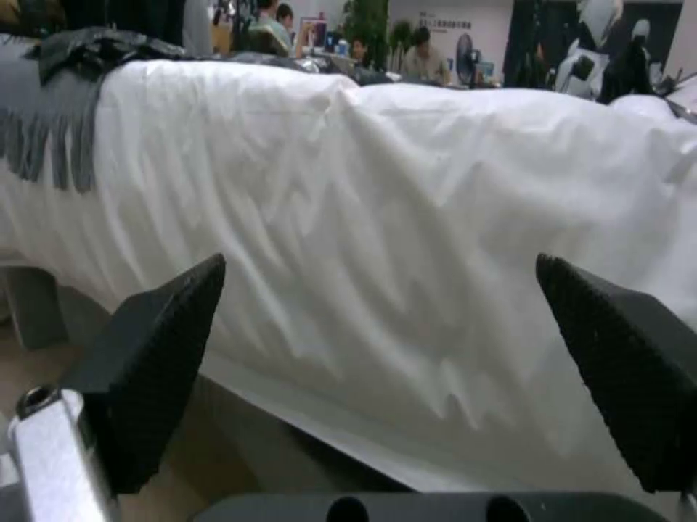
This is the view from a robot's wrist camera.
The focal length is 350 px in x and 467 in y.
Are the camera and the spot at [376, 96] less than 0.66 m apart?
Yes

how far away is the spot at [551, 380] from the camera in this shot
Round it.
0.26 m

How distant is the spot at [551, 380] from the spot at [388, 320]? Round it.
0.13 m

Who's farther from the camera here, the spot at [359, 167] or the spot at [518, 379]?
The spot at [359, 167]

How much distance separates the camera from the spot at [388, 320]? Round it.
0.32 m

